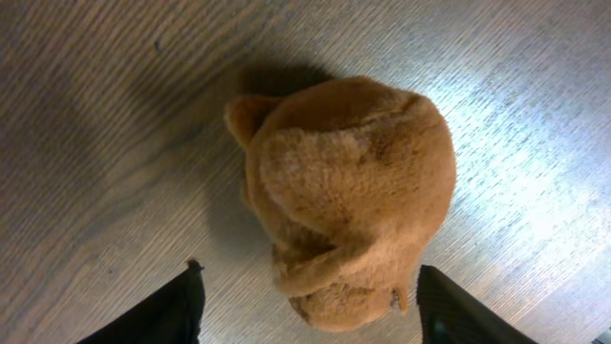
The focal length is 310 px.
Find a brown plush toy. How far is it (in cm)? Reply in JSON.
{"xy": [345, 142], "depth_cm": 9.4}
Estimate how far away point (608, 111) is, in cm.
19.2
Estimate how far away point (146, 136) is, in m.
0.155
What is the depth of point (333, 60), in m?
0.156
